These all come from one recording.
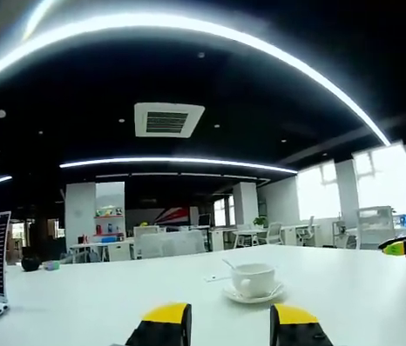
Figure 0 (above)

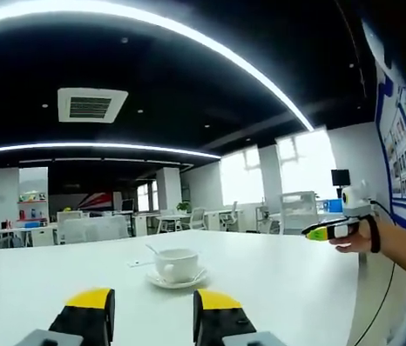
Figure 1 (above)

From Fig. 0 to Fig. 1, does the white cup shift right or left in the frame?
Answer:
left
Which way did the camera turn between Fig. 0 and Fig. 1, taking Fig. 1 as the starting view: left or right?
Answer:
left
